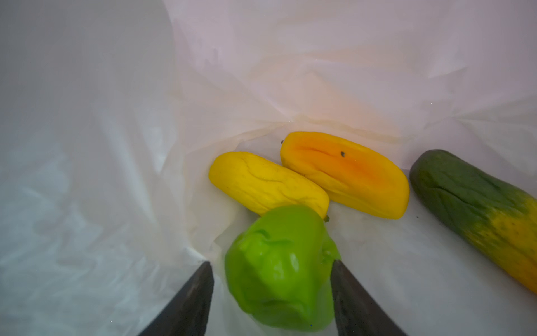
### If I'm looking into the lens and want the orange-yellow fruit at pixel <345, 174> moved next to the long green-and-yellow fruit at pixel <476, 203>, do I move it to my right or left?
left

### Going sideways from the right border of the picture to the green fruit at pixel <279, 267>, would the path cross the long green-and-yellow fruit at pixel <476, 203>'s horizontal position?
yes

### Assuming the green fruit at pixel <279, 267> and the orange-yellow fruit at pixel <345, 174> were identical in real size, which would cover fewer pixels, the orange-yellow fruit at pixel <345, 174> or the green fruit at pixel <279, 267>?
the orange-yellow fruit

### If the green fruit at pixel <279, 267> were picked up and set down right beside the yellow fruit at pixel <267, 186>, would it have moved mostly toward the camera or away from the camera?
away from the camera

### If your eyes travel down the frame, which of the green fruit at pixel <279, 267> or the long green-and-yellow fruit at pixel <476, 203> is the final one they meet?
the green fruit

